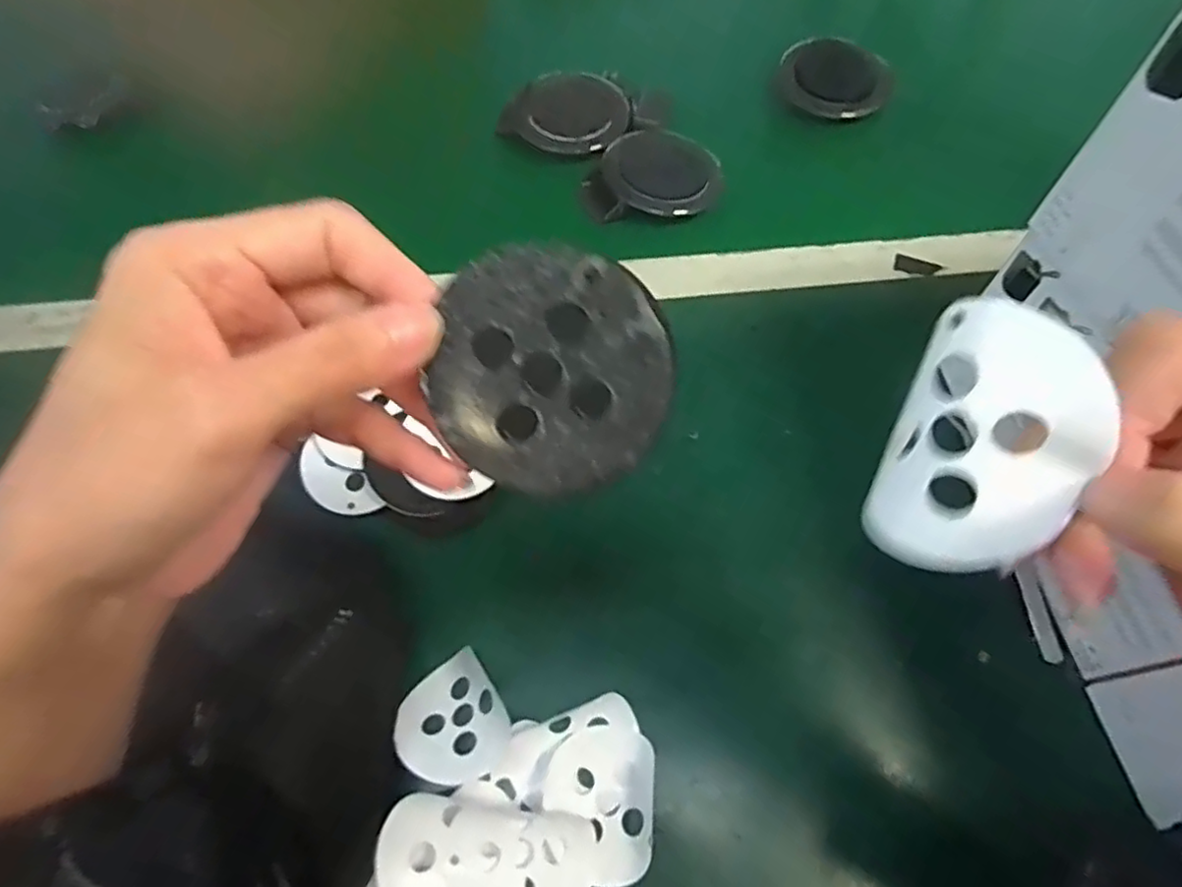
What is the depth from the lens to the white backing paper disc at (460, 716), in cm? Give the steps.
Opposite edges: (399, 760), (498, 694)
Real span across the line of sight ≈ 5.4 cm
Span in the image = √((498 − 399)² + (760 − 694)²) = 119 px
Focal length ≈ 640 px
Depth = focal length × real span / span in the image = 640 × 5.4 / 119 = 29.0 cm
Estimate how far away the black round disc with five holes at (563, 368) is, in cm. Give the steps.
Opposite edges: (549, 243), (549, 497)
Real span across the line of sight ≈ 6.3 cm
Span in the image = 497 − 243 = 254 px
Depth = focal length × real span / span in the image = 640 × 6.3 / 254 = 15.9 cm
